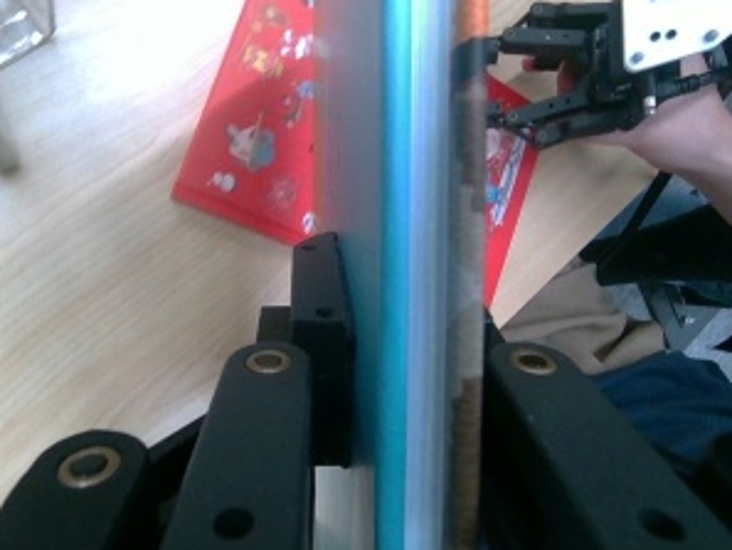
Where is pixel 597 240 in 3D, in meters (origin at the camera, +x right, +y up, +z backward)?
(0.241, 0.036, -0.586)

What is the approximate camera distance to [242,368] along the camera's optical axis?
73mm

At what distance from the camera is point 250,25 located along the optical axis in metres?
0.32

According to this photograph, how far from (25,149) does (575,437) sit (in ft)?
1.02

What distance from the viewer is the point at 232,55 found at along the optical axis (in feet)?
1.03

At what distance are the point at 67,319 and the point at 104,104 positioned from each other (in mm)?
124

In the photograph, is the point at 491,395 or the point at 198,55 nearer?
the point at 491,395

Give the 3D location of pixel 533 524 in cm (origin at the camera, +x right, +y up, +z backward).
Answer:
(1.9, -2.8, -6.3)

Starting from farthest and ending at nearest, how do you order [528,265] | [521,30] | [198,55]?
1. [528,265]
2. [521,30]
3. [198,55]

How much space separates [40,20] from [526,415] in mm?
325

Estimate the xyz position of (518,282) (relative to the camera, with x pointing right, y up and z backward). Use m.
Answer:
(0.121, -0.006, -0.442)

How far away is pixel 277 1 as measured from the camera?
0.33 metres

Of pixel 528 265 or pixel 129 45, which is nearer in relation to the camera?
pixel 129 45

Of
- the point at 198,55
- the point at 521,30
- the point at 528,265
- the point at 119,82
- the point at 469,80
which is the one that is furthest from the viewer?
the point at 528,265

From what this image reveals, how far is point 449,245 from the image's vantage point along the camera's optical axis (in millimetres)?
63

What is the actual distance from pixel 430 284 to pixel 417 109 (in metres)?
0.02

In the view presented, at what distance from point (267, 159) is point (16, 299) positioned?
0.16 metres

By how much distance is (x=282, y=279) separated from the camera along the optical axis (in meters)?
0.35

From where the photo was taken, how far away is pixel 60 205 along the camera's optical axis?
0.927 feet

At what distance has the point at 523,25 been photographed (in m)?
0.36

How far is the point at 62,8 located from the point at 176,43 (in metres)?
0.06

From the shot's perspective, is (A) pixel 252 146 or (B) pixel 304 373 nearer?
(B) pixel 304 373

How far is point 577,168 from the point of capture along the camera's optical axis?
0.46 metres
